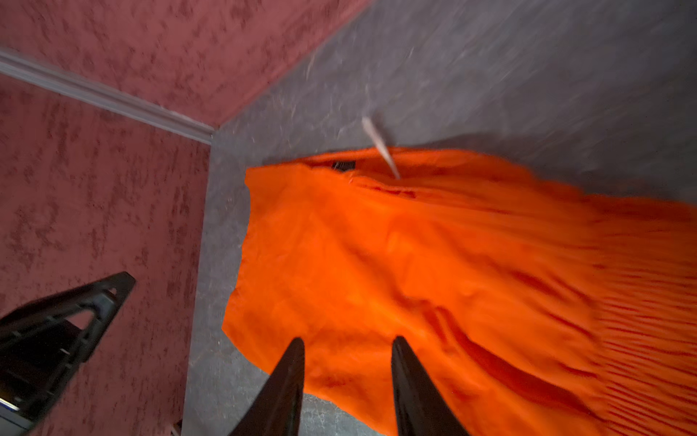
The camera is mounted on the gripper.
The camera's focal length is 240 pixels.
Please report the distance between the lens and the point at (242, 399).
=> approx. 42.3 centimetres
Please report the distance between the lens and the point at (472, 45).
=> approx. 24.3 centimetres
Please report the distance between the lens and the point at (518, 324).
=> approx. 16.3 centimetres
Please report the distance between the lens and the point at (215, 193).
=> approx. 63.0 centimetres
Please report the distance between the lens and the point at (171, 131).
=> approx. 67.9 centimetres
